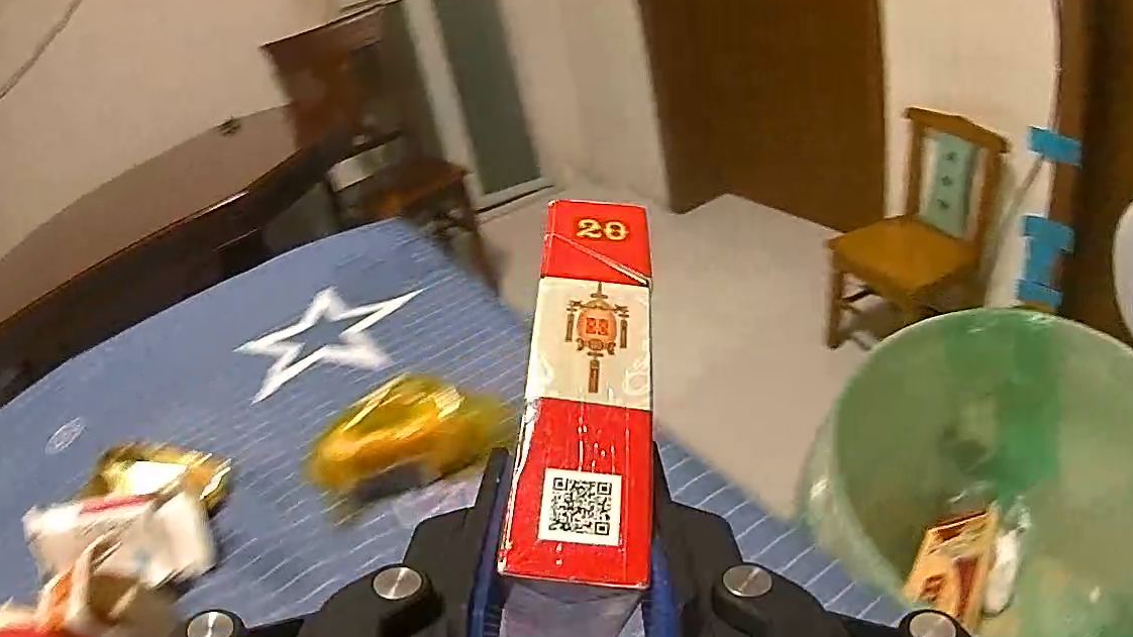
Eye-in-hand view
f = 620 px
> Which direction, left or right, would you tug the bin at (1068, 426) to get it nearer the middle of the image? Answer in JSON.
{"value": "left"}
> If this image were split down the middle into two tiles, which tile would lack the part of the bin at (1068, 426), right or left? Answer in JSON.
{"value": "left"}
